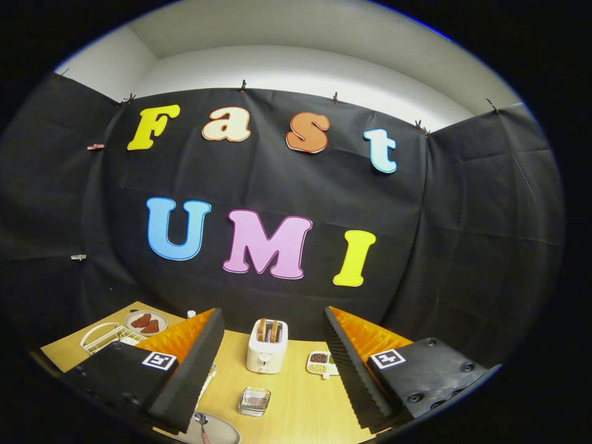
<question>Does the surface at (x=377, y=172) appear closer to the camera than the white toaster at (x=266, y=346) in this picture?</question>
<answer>No.</answer>
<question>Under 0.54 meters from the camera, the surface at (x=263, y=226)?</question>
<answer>No.</answer>
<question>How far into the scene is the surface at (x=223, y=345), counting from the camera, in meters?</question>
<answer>About 0.621 meters.</answer>
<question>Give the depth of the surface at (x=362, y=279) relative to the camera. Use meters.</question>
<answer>About 0.911 meters.</answer>
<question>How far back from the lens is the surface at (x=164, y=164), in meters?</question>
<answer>About 0.799 meters.</answer>
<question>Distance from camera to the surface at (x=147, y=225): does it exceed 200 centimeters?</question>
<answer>No.</answer>
